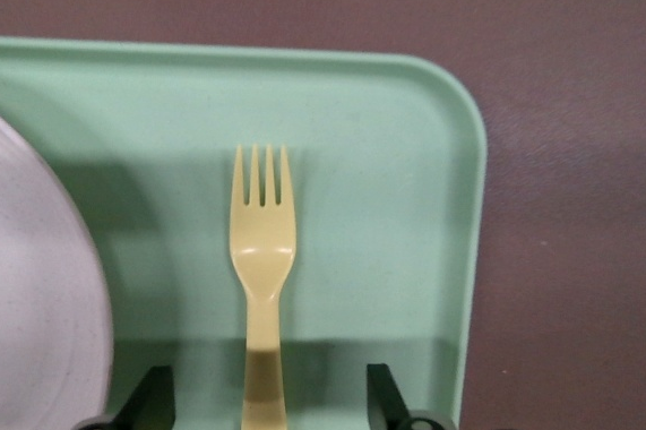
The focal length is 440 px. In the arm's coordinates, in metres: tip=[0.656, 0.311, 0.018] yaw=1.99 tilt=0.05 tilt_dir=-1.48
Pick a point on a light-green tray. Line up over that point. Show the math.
Light-green tray: pixel (387, 152)
Spot straight below the gripper: (270, 381)
Offset right in the picture ≈ 0.045 m
Offset up in the picture ≈ 0.085 m
Picture right, in the arm's axes = (cos(yaw), sin(yaw)) = (cos(1.99), sin(1.99)) = (-0.407, 0.913)
Picture up, in the arm's axes = (-sin(yaw), cos(yaw)) = (-0.913, -0.407)
Move = offset right × picture right + offset up × picture up = 0.045 × (-0.407, 0.913) + 0.085 × (-0.913, -0.407) = (-0.096, 0.006) m
Goal = tip + move = (0.656, 0.311) + (-0.096, 0.006) = (0.560, 0.317) m
Distance to move = √((-0.096)² + 0.006²) = 0.096 m
Lined up before moving (within 0.02 m)? 0.096 ≥ 0.02, so no
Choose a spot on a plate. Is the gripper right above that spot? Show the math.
Plate: pixel (2, 287)
Spot straight below the gripper: (270, 381)
Offset right in the picture ≈ -0.109 m
Offset up in the picture ≈ 0.034 m
Picture right, in the arm's axes = (cos(yaw), sin(yaw)) = (cos(1.99), sin(1.99)) = (-0.407, 0.913)
Picture up, in the arm's axes = (-sin(yaw), cos(yaw)) = (-0.913, -0.407)
Move = offset right × picture right + offset up × picture up = -0.109 × (-0.407, 0.913) + 0.034 × (-0.913, -0.407) = (0.013, -0.113) m
Goal = tip + move = (0.656, 0.311) + (0.013, -0.113) = (0.669, 0.198) m
Distance to move = √(0.013² + (-0.113)²) = 0.114 m
Lined up (within 0.02 m)? 0.114 ≥ 0.02, so no
